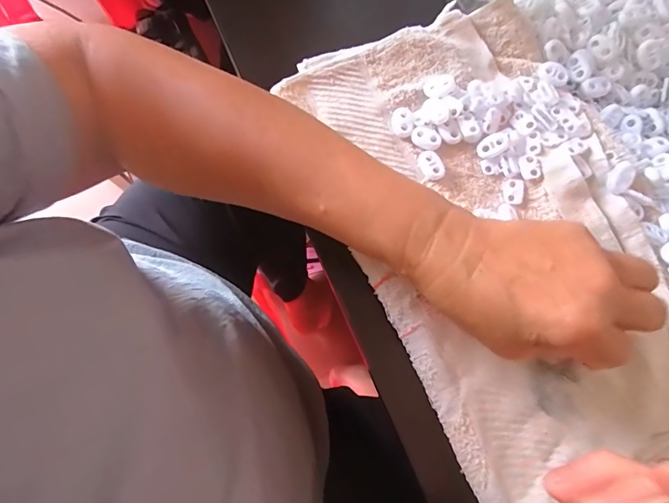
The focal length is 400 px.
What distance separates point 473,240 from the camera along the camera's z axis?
0.685 ft

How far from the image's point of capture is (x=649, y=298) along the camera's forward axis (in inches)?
8.26

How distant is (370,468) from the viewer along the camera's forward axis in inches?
20.01

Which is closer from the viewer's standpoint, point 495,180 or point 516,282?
point 516,282

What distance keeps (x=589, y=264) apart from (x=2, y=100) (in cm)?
29.3

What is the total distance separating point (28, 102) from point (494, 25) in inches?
12.33

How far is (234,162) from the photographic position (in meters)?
0.231

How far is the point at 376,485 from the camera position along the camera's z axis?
1.620 feet

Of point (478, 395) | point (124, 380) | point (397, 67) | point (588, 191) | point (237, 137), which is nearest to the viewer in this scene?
point (124, 380)

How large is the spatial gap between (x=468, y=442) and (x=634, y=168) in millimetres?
215

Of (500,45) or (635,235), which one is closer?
(635,235)

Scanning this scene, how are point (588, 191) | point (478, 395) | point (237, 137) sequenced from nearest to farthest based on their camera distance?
point (237, 137) → point (478, 395) → point (588, 191)

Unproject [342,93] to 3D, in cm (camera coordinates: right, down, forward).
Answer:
(0.6, -12.0, 30.2)

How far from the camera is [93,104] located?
0.212 m

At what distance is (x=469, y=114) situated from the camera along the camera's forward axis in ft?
0.952

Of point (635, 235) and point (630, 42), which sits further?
point (630, 42)

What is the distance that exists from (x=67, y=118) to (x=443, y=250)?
8.22 inches

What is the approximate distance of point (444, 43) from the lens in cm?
30.4

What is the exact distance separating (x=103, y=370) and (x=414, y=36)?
0.999 ft

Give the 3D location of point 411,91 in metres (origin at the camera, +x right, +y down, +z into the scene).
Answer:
(0.058, -0.121, 0.300)

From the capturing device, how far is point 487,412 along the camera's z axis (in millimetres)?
249

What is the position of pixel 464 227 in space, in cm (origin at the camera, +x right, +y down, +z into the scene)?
(7.0, -1.3, 21.1)

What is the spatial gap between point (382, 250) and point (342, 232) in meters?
0.024
